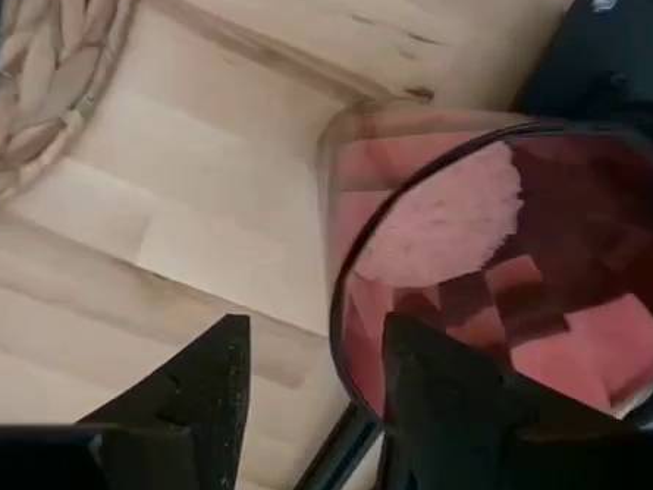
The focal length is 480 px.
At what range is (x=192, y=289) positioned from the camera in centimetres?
27.8

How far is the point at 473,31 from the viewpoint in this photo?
24.3 cm

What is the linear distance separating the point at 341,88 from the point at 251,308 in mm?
137

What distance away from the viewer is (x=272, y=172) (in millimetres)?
257

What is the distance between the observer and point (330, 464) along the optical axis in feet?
1.104

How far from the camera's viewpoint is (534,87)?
0.236 m

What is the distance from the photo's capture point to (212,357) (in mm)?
78

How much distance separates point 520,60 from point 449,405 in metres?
0.224

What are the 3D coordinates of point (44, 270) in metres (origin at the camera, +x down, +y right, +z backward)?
(0.015, -0.164, -0.261)

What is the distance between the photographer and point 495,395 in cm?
7.0

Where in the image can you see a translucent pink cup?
[517,256]

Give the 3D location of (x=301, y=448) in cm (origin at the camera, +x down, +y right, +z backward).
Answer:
(14.4, -1.8, -33.7)

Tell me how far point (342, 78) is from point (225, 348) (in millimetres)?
192

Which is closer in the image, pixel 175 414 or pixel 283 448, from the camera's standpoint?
pixel 175 414

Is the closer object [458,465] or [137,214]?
[458,465]

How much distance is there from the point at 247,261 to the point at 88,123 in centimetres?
11.2

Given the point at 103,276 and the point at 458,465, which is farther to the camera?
the point at 103,276

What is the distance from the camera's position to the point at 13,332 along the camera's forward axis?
0.274m
